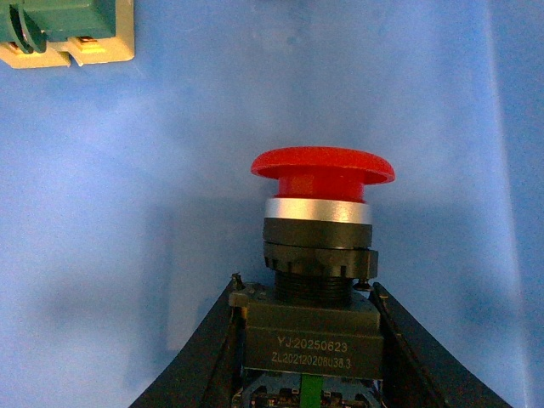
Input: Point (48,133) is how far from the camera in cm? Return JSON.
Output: {"result_cm": 12.0}
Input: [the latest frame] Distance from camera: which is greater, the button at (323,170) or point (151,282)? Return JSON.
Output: {"result": "point (151,282)"}
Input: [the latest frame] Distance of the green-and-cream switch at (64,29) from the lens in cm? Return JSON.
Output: {"result_cm": 10.0}
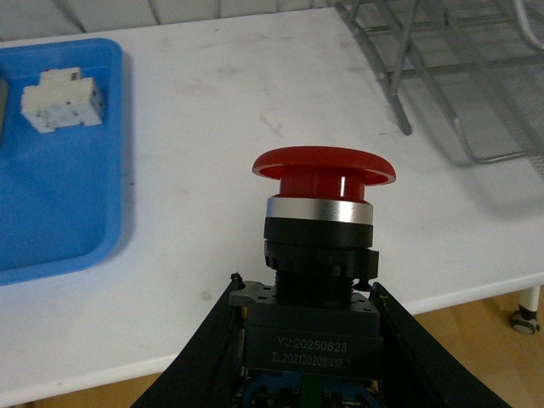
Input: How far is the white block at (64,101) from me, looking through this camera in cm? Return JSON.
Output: {"result_cm": 39.4}
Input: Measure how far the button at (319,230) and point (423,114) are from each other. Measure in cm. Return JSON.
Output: {"result_cm": 41.9}
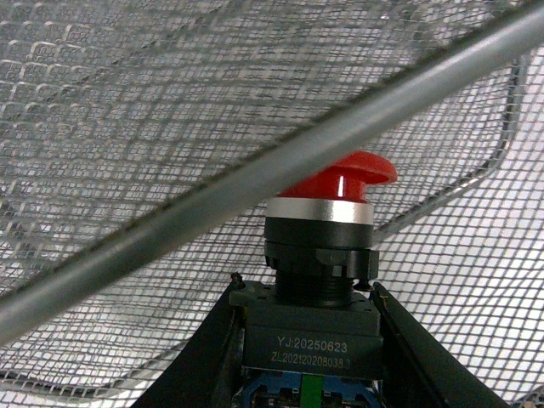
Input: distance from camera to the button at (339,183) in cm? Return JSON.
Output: {"result_cm": 8.1}
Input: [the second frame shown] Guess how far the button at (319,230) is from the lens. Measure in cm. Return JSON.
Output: {"result_cm": 7.8}
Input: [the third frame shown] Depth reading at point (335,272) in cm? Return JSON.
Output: {"result_cm": 7.8}
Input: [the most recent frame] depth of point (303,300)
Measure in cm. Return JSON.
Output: {"result_cm": 7.9}
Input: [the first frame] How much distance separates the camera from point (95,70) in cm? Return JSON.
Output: {"result_cm": 12.3}
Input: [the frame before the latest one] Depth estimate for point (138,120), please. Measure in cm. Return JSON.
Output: {"result_cm": 41.4}
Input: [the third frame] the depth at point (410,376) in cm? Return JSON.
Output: {"result_cm": 7.3}
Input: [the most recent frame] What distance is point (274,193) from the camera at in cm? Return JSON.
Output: {"result_cm": 8.9}
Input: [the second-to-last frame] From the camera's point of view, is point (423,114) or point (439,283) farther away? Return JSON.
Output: {"result": "point (423,114)"}
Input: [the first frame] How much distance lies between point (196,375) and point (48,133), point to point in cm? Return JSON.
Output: {"result_cm": 10.4}
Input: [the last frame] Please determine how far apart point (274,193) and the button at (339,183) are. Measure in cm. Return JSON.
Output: {"result_cm": 1.8}
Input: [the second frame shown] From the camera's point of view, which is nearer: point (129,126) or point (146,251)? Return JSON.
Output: {"result": "point (146,251)"}
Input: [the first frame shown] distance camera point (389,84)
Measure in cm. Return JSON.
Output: {"result_cm": 12.1}
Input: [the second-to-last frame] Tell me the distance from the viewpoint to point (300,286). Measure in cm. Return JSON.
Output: {"result_cm": 8.0}
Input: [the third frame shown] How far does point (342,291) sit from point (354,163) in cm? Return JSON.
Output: {"result_cm": 3.0}
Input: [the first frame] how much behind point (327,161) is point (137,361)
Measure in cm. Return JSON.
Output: {"result_cm": 3.0}
